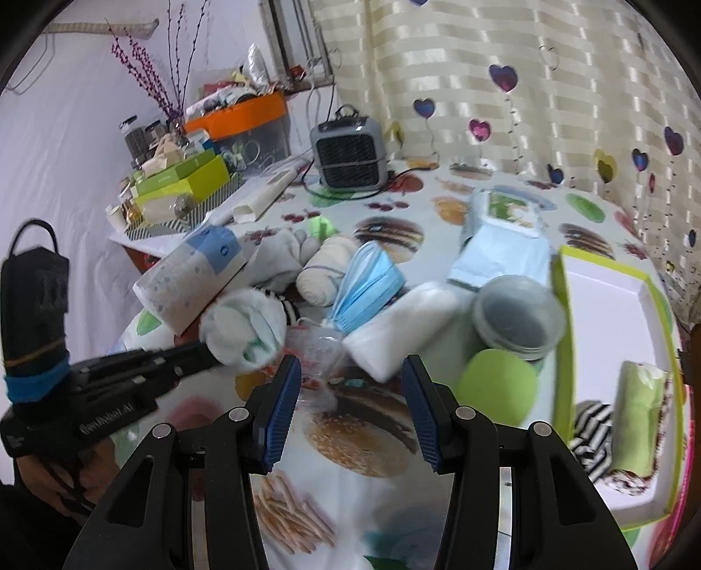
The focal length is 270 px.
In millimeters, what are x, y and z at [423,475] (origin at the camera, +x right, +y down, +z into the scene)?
(51, 124, 149)

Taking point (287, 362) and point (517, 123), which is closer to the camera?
point (287, 362)

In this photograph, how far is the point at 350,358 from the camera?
227mm

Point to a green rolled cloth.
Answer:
[640, 421]

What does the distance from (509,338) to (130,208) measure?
0.945 metres

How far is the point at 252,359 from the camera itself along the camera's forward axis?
0.159m

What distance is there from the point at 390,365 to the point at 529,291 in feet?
0.397

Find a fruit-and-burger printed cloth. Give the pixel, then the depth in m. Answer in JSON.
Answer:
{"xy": [351, 443], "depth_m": 0.175}

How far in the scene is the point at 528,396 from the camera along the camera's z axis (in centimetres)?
11.7

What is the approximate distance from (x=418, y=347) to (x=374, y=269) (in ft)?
0.268

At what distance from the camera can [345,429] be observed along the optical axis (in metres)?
0.184

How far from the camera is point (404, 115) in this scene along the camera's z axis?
484 mm

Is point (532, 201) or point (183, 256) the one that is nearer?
point (183, 256)

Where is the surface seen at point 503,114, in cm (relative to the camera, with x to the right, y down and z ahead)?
(32.6, -37.8, 40.3)

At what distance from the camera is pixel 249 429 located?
72 millimetres

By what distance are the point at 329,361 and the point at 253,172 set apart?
0.636 meters

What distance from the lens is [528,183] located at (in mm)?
412

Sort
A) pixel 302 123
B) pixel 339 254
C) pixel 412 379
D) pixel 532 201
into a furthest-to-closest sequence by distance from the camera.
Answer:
pixel 302 123
pixel 532 201
pixel 339 254
pixel 412 379

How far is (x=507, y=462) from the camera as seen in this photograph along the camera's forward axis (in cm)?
6.0
